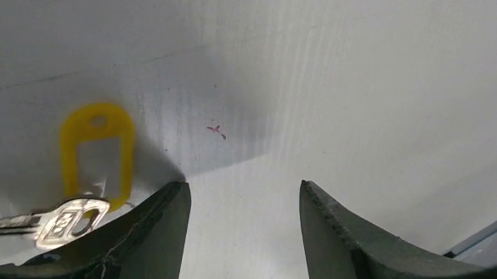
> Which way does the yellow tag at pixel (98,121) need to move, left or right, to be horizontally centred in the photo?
right
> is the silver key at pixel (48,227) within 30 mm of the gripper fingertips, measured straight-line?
no
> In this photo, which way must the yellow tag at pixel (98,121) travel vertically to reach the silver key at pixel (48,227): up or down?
down
